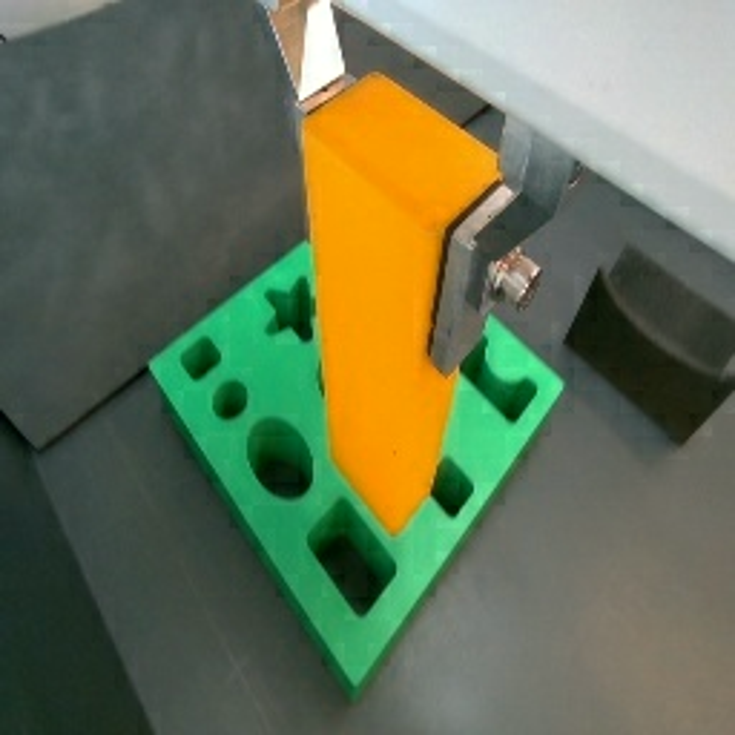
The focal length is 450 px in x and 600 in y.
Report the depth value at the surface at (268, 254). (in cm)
It's about 45.6 cm away.
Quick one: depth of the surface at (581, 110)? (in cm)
About 6.6 cm.
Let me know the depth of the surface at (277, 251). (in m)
Somewhere near 0.462 m.
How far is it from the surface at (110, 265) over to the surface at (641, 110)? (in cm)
I'd say 39.7 cm.
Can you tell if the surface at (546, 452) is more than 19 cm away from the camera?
Yes
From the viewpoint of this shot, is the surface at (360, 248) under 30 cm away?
Yes
